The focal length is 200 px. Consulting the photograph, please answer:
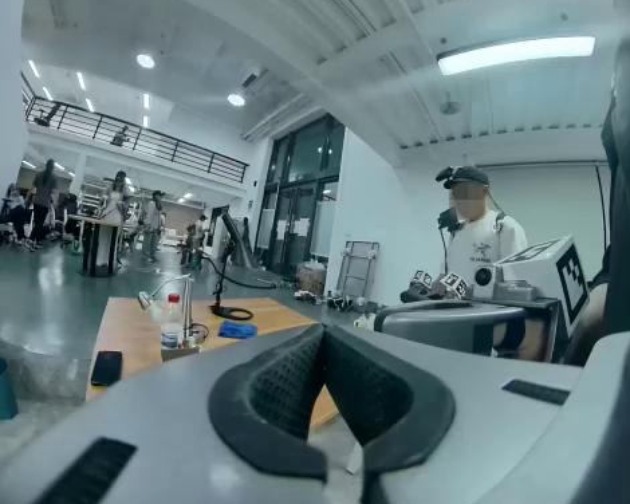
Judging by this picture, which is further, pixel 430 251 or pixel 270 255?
pixel 270 255

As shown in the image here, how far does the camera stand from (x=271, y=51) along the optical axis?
116.2 centimetres

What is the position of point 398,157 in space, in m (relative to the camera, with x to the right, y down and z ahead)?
(1.372, -1.528, 2.913)

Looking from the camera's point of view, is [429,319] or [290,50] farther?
[290,50]

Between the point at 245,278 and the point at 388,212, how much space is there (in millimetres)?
3083

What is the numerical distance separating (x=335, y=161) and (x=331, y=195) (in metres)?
0.81

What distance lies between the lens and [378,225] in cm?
317.6

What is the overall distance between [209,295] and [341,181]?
3.08 m

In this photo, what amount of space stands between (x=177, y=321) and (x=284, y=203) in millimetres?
5321

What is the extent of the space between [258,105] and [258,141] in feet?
5.51

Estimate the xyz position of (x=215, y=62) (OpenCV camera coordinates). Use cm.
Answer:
(-227.1, -409.8, 306.1)

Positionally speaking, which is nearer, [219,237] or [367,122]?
[367,122]

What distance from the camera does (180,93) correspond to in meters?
3.91

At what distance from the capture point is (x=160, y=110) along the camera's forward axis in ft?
13.44

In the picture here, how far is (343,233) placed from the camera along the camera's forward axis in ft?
11.96

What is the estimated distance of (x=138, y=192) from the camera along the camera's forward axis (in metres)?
4.47

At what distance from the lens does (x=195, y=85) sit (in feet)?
12.16

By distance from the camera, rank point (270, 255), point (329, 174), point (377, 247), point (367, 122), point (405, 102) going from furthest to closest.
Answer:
1. point (270, 255)
2. point (329, 174)
3. point (377, 247)
4. point (367, 122)
5. point (405, 102)

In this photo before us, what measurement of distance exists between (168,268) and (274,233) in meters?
2.90

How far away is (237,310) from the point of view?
107.6 cm

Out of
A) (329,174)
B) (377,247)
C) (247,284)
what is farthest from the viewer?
(329,174)

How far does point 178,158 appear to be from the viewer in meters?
4.89

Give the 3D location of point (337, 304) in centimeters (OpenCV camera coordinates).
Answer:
(34.5, 84.2, 315.7)
